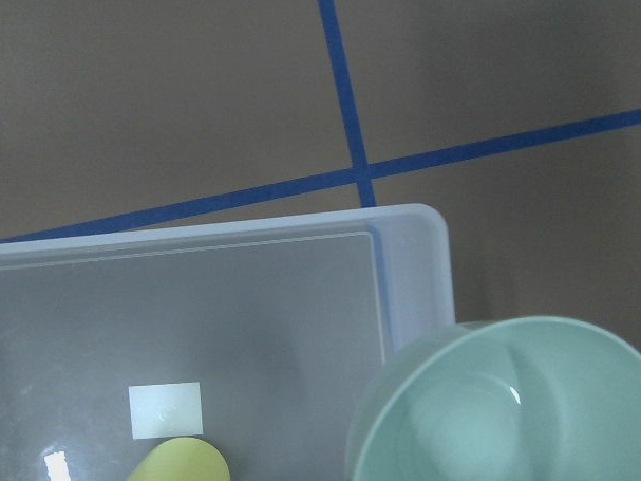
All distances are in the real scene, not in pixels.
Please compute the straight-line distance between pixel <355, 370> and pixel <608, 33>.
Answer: Straight-line distance, pixel <355, 370> to pixel <608, 33>: 27.8 centimetres.
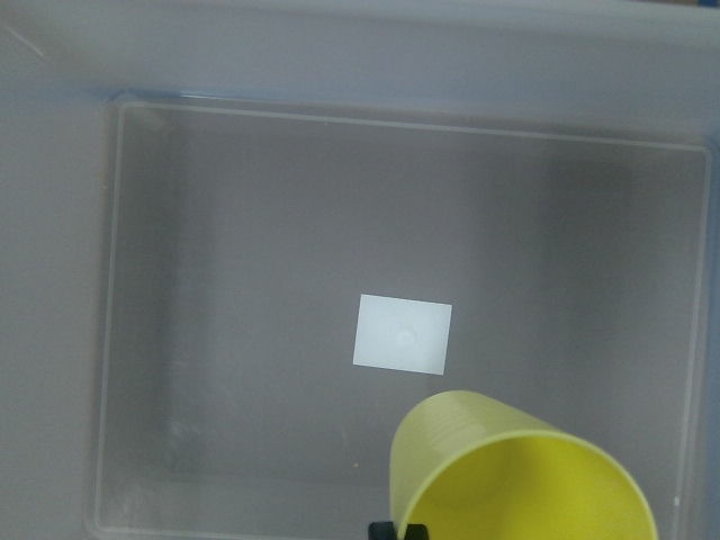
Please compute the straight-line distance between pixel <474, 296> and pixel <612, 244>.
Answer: Straight-line distance, pixel <474, 296> to pixel <612, 244>: 7.2 centimetres.
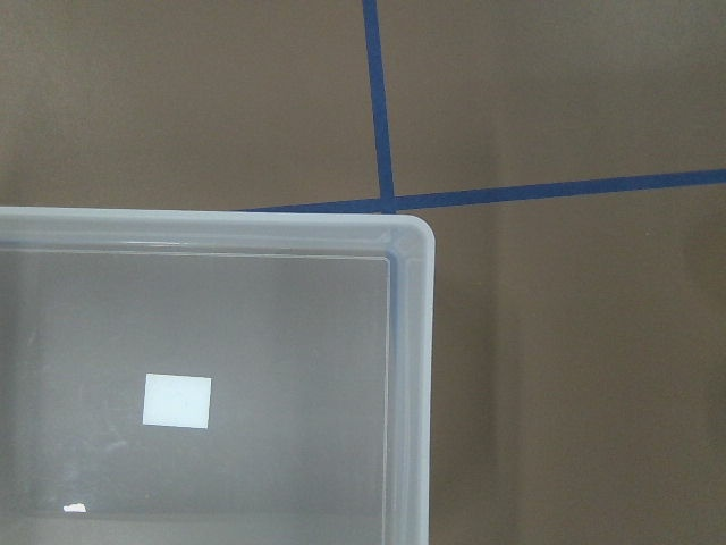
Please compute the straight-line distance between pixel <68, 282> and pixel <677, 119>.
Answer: Straight-line distance, pixel <68, 282> to pixel <677, 119>: 44.5 centimetres.
